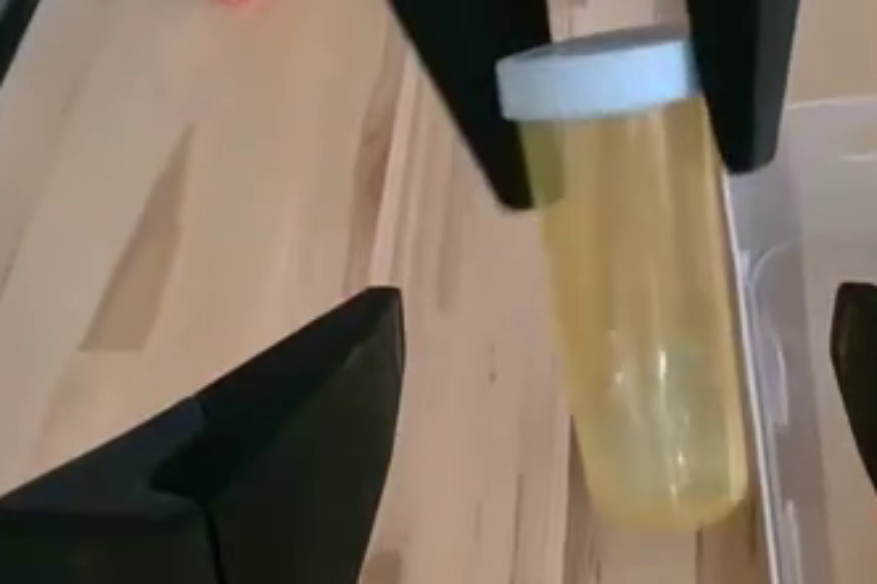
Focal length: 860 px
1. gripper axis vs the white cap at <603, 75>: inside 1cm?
Nope.
